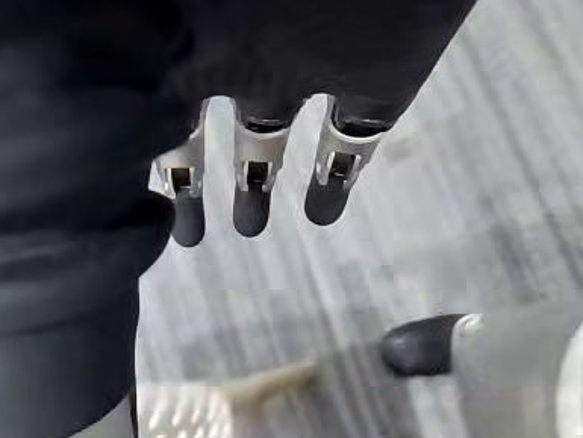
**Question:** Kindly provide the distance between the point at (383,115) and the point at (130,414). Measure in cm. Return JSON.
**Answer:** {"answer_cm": 8.0}

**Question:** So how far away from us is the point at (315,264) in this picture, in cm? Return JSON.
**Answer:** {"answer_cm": 61.9}

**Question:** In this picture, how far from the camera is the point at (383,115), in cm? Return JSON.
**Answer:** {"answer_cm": 10.8}

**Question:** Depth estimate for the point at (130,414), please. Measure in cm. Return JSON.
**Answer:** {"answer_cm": 6.8}

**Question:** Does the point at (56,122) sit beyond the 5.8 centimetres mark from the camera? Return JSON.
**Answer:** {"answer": false}

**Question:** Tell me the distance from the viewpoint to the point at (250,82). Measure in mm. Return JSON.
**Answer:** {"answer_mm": 80}

